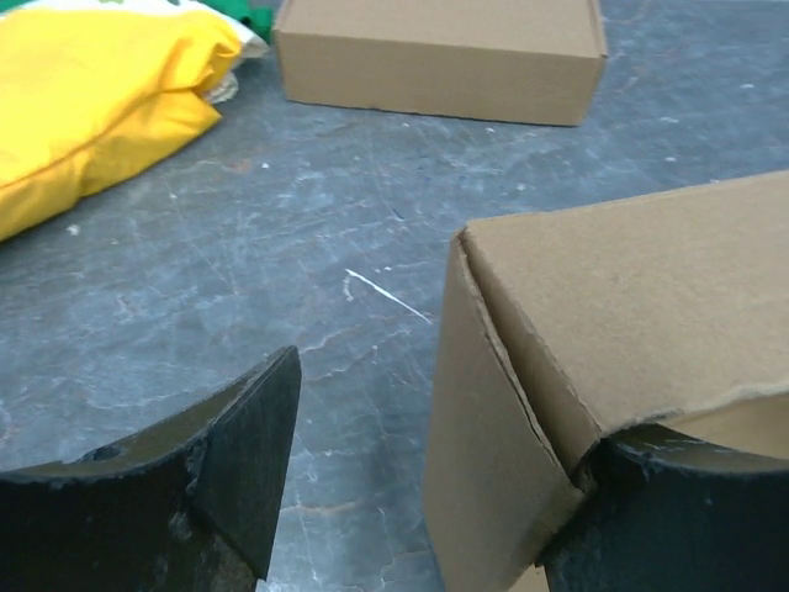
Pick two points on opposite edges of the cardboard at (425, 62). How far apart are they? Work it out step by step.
Physical size: about 25.7 cm
Edges: (280, 62), (603, 62)
Size in pixels = 603 - 280 = 323 px
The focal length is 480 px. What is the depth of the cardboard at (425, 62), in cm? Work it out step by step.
Depth = focal length * physical size / size in pixels = 480 * 25.7 / 323 = 38.2 cm
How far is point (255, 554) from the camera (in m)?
0.10
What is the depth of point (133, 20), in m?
0.38
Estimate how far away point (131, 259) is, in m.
0.33
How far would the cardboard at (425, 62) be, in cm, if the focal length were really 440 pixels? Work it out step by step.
Depth = focal length * physical size / size in pixels = 440 * 25.7 / 323 = 35.0 cm
